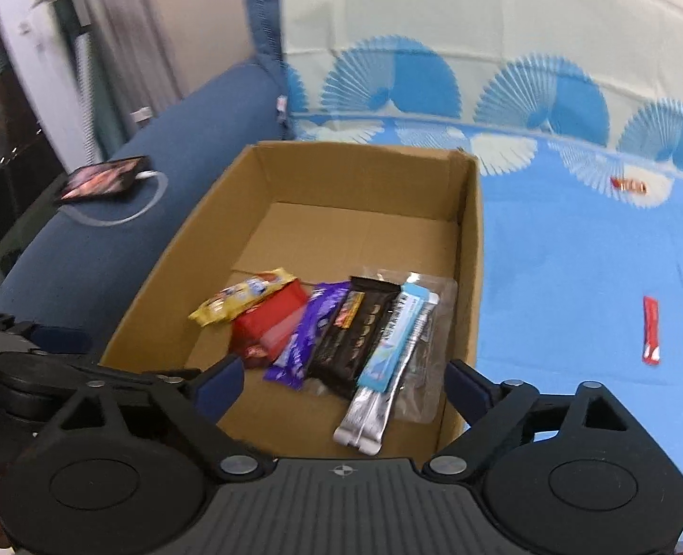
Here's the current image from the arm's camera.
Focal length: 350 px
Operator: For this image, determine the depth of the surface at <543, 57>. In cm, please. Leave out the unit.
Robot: 46.1
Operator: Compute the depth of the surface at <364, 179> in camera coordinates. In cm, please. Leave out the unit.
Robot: 43.2
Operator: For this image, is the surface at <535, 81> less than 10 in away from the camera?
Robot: No.
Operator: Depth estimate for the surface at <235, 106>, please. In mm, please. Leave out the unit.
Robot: 537
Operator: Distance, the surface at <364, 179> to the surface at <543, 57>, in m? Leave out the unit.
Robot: 0.423
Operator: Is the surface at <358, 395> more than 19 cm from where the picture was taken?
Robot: Yes.
